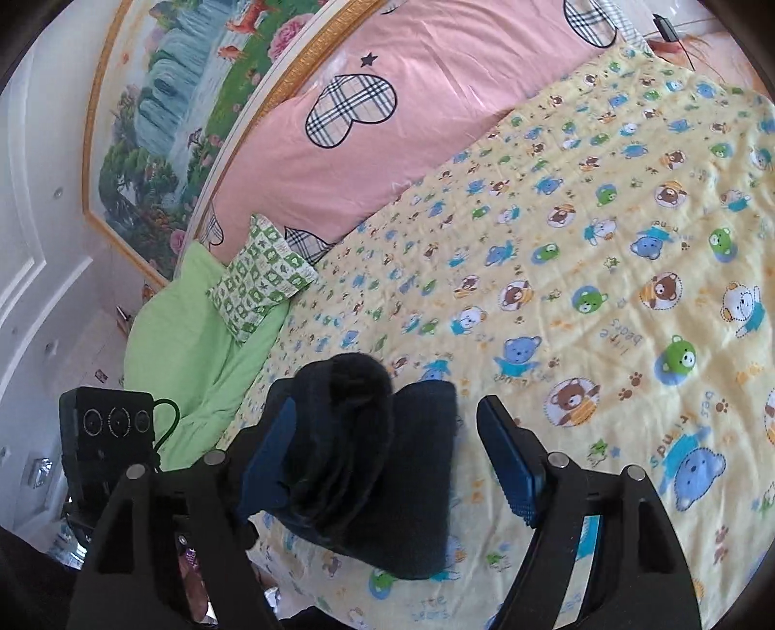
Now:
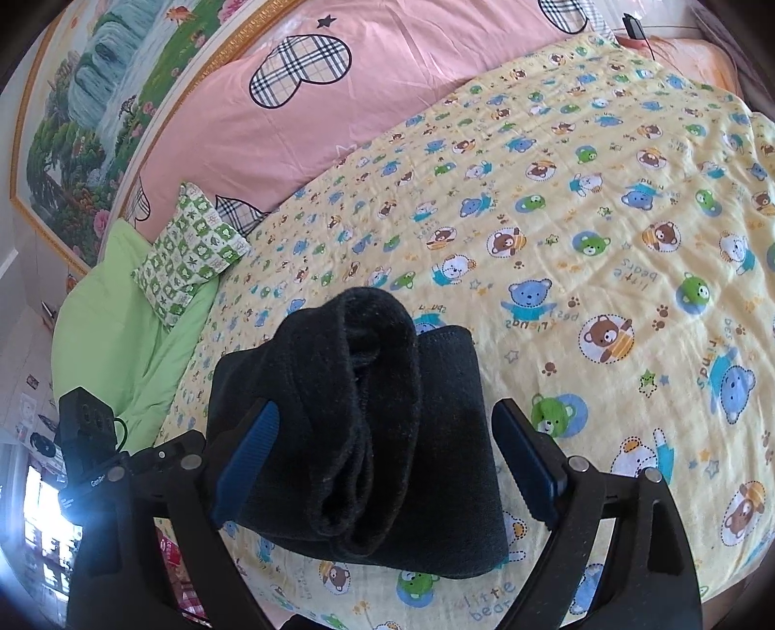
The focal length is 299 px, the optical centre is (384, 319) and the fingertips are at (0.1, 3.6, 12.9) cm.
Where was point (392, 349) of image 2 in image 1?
[377, 396]
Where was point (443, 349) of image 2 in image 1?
[420, 399]
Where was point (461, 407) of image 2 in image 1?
[423, 448]
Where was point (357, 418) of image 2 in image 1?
[340, 442]
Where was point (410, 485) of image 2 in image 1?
[373, 499]
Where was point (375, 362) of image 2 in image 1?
[369, 403]
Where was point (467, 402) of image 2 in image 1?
[432, 443]
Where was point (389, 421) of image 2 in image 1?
[365, 449]
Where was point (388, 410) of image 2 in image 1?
[366, 443]
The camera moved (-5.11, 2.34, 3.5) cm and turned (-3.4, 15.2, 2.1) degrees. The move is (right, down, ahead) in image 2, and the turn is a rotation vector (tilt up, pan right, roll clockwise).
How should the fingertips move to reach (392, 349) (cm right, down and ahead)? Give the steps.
Same point in image 1: (377, 396)
Lens distortion: small
Corrected for the turn = (377, 396) rotated by (3.4, -15.2, -2.1) degrees = (299, 382)
Shift in x = 299 - 392 = -93 px
Pixels from centre = 299 - 384 = -85 px
Depth = (focal length · move right - pixels from centre · move ahead) / shift = (299 · (-5.11) - (-85) · 3.5) / (-93) = (-1527.89 - (-297.5)) / (-93) = -1230.39 / (-93) = 13.2 cm
Right of the camera = (x - centre x) · depth / focal length = (392 - 384) · 13.2 / 299 = 0.4 cm
Down from the camera = (y - centre y) · depth / focal length = (349 - 319) · 13.2 / 299 = 1.3 cm
Offset = (right, down, depth) - fingertips = (0.4, 1.3, 13.2) - (0.1, 3.6, 12.9) = (0.3, -2.3, 0.3) cm
Between the fingers? no
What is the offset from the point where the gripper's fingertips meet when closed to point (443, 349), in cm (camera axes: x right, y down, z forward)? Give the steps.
Same point in image 1: (420, 399)
Lens distortion: small
Corrected for the turn = (420, 399) rotated by (3.4, -15.2, -2.1) degrees = (343, 380)
Shift in x = 343 - 443 = -100 px
Pixels from centre = 343 - 384 = -41 px
Depth = (focal length · move right - pixels from centre · move ahead) / shift = (299 · (-5.11) - (-41) · 3.5) / (-100) = (-1527.89 - (-143.5)) / (-100) = -1384.39 / (-100) = 13.8 cm
Right of the camera = (x - centre x) · depth / focal length = (443 - 384) · 13.8 / 299 = 2.7 cm
Down from the camera = (y - centre y) · depth / focal length = (349 - 319) · 13.8 / 299 = 1.4 cm
Offset = (right, down, depth) - fingertips = (2.7, 1.4, 13.8) - (0.1, 3.6, 12.9) = (2.6, -2.2, 0.9) cm
Between the fingers? no
